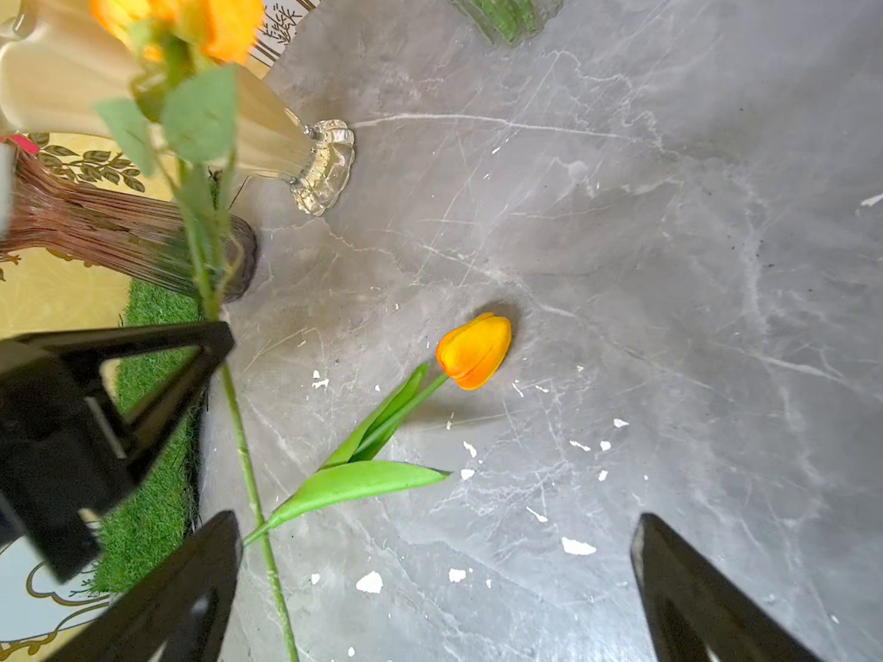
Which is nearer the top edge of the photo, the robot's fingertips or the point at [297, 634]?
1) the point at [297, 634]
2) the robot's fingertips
2
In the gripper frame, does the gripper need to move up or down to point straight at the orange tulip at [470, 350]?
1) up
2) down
2
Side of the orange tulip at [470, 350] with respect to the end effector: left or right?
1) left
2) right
2
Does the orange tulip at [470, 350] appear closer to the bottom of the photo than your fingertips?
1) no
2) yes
1
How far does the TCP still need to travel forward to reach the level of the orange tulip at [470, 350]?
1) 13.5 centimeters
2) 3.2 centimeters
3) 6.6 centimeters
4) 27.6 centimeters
1
